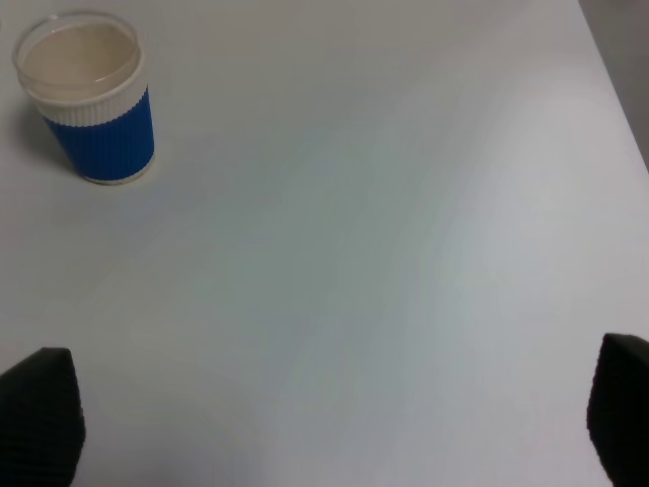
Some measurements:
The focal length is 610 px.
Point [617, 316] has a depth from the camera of 388 mm.
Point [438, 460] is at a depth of 330 mm.
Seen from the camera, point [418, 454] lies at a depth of 332 mm.
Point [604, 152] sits 475 mm from the camera.
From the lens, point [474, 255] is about 412 mm away.
